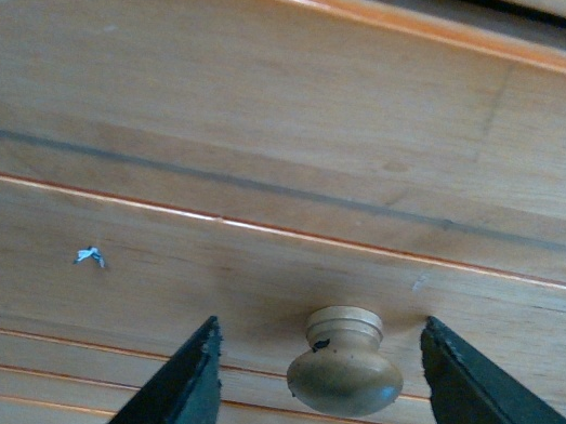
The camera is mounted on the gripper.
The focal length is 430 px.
Query: Give a pixel on any drawer, and its distance along the optical axis in cm.
Result: 258,278, 9.3 centimetres
Query: Please give distance of the spot at pixel 26,129 from the spot at pixel 61,320.
Result: 6.7 centimetres.
